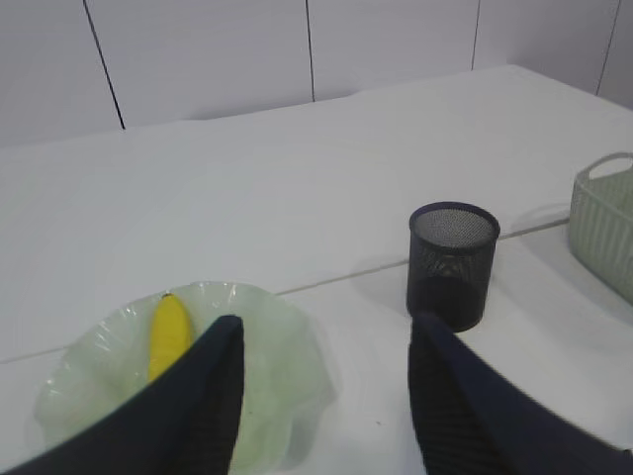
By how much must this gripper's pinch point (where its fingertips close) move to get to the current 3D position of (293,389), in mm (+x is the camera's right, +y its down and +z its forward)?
(-23, 115, 303)

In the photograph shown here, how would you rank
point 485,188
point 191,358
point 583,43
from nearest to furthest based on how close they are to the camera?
point 191,358 < point 485,188 < point 583,43

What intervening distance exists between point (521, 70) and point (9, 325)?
1117 mm

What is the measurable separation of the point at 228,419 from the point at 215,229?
0.569m

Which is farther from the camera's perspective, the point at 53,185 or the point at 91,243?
the point at 53,185

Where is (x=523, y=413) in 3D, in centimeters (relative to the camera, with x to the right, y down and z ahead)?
(3.2, 3.0, 7.7)

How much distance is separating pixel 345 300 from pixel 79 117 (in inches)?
27.38

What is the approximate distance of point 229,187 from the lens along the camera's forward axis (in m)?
0.756

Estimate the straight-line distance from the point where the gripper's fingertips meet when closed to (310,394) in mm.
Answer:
327

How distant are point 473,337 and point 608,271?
6.68 inches

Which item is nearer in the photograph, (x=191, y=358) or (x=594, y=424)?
(x=191, y=358)

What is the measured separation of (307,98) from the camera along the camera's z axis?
105.3 centimetres

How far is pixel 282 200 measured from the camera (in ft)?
2.350

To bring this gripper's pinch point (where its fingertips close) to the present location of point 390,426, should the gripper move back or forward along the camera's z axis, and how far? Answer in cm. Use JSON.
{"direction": "forward", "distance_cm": 28.4}

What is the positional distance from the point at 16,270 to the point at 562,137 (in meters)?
0.849

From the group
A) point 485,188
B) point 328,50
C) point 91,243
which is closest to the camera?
point 91,243

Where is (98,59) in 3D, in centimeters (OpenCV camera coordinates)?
(-39.9, -29.3, 89.3)

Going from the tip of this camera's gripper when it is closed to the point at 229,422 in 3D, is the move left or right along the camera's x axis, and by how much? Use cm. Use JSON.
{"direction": "left", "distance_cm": 2.2}

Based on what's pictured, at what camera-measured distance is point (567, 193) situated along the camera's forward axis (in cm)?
68.7

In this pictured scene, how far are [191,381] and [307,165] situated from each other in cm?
72.8

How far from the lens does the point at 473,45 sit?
44.39 inches

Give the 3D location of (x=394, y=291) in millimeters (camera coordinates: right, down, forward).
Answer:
(85, 78, 538)

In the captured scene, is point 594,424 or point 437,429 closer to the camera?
point 437,429

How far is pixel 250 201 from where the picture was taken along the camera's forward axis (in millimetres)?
719

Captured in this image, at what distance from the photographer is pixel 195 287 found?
1.570 ft

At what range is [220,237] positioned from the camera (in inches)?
25.35

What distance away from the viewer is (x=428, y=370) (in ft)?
0.330
